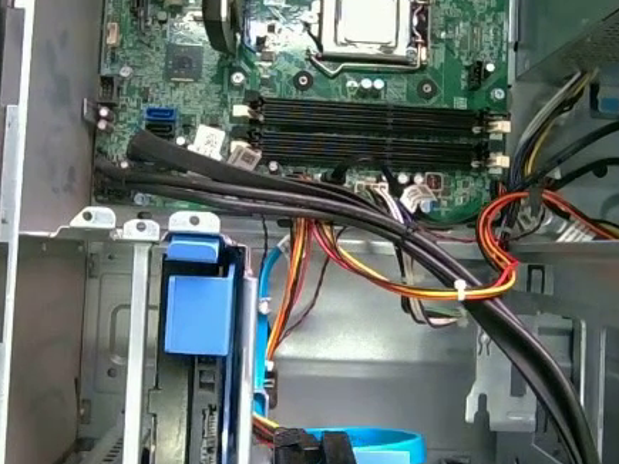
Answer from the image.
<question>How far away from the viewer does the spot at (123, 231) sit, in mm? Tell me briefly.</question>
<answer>Close to 189 millimetres.</answer>
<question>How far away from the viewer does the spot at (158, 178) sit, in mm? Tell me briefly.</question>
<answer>Close to 266 millimetres.</answer>
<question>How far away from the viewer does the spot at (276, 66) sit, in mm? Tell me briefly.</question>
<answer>Close to 337 millimetres.</answer>
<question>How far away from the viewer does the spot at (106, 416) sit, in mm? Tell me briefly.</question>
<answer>Close to 331 millimetres.</answer>
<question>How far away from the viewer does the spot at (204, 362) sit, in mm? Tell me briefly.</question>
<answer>Close to 193 millimetres.</answer>
